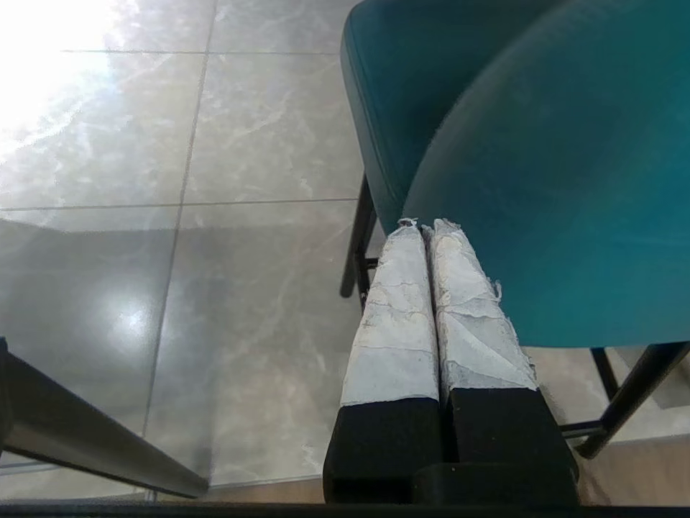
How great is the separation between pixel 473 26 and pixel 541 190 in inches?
13.14

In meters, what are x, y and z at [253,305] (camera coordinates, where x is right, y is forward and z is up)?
(-0.187, 0.980, -0.095)

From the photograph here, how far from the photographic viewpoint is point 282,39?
1.532 metres

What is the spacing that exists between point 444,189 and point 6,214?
3.810 ft

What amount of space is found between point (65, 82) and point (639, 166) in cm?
154.3

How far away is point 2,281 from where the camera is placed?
0.987 metres

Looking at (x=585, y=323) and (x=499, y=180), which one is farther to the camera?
(x=585, y=323)

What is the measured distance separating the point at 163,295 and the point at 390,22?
732 millimetres

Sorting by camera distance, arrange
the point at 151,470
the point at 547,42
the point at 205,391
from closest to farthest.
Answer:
the point at 547,42
the point at 151,470
the point at 205,391

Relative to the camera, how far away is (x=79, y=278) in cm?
99.8

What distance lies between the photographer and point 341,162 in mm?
1231

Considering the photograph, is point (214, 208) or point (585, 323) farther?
point (214, 208)

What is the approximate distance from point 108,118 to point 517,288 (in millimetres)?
1311

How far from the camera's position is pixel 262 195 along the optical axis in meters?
1.153

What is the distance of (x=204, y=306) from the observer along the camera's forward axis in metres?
0.974

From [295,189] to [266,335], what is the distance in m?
0.394

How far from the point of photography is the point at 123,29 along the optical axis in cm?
151.1

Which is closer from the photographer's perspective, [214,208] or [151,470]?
[151,470]

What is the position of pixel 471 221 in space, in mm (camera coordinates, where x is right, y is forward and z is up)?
(63, 229, 18)

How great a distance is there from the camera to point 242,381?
0.889 meters

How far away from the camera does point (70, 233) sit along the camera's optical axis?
106.1cm

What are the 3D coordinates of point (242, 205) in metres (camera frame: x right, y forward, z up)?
(-0.240, 1.132, 0.127)

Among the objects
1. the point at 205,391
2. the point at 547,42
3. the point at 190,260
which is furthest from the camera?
the point at 190,260
